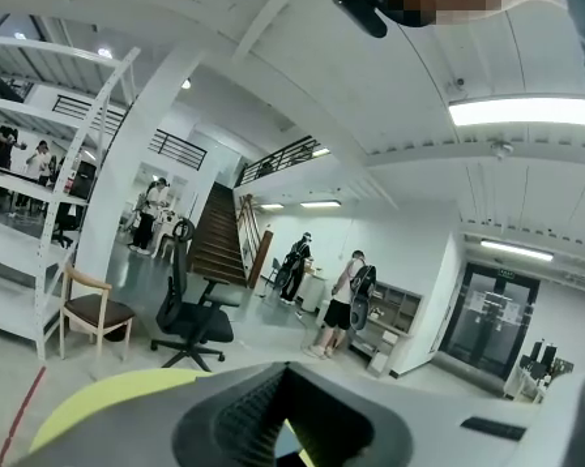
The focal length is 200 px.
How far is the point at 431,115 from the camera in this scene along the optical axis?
61.12 inches

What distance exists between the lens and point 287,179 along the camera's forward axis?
4153 millimetres

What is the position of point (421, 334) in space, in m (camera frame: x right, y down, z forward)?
(1.959, 1.437, 2.412)

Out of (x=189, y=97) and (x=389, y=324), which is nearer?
(x=389, y=324)

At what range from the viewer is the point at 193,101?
5029 mm

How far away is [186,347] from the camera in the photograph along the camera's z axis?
122.6 centimetres

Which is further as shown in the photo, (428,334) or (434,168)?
(428,334)

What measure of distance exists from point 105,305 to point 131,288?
4.025ft

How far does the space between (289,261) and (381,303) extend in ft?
6.16

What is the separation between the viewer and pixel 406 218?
10.173ft

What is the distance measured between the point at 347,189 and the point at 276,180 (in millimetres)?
1611

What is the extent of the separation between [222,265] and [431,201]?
3.88 metres

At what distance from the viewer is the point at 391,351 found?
2174 mm

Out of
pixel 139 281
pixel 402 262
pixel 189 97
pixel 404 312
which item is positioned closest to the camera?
pixel 139 281

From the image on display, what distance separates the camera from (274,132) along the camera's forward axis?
566.6 cm

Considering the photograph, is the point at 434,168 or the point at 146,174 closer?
the point at 434,168

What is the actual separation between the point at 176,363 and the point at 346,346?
261.2cm

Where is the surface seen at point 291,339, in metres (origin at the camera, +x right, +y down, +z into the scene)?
(0.002, 1.365, 2.292)

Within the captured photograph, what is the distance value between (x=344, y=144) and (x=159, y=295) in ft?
9.18

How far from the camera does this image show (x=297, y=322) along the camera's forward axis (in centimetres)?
261.2

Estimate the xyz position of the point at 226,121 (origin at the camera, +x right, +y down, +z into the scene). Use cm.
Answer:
(-191.1, -340.8, 550.8)

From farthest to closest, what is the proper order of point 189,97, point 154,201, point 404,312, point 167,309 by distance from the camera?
1. point 189,97
2. point 154,201
3. point 404,312
4. point 167,309

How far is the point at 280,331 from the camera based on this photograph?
2.18 metres
